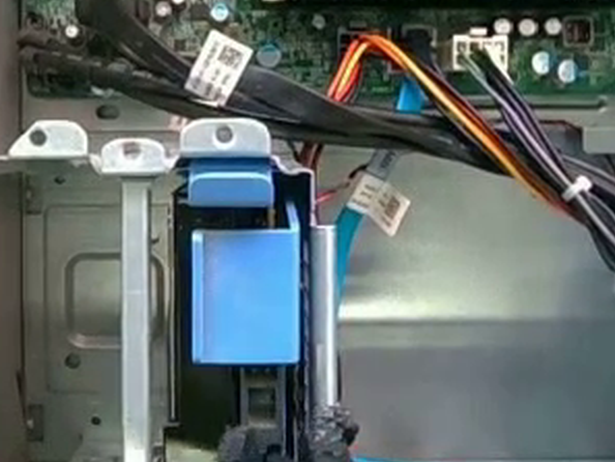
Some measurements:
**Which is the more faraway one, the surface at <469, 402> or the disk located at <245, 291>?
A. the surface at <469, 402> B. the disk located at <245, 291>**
A

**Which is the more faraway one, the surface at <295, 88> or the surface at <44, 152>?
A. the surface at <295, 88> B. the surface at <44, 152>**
A

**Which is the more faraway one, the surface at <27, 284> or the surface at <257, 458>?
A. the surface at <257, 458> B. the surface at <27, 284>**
B

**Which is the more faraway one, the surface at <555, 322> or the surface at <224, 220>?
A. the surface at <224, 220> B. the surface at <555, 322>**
B

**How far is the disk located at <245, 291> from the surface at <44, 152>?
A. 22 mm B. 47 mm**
B

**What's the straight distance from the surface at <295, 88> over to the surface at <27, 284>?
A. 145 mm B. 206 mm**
A

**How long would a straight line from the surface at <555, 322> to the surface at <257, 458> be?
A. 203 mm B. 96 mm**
A

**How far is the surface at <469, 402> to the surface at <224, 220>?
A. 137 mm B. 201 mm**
B

